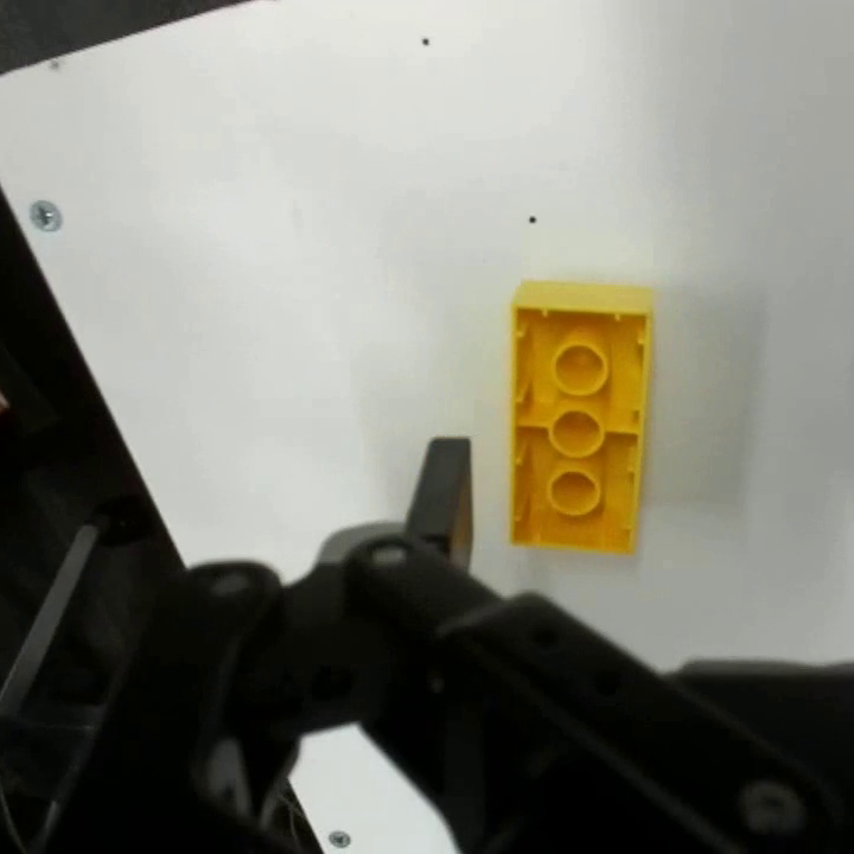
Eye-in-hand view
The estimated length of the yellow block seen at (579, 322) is 2.7 inches.
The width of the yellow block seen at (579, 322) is 1.2 inches.
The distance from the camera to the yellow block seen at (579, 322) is 7.9 inches.
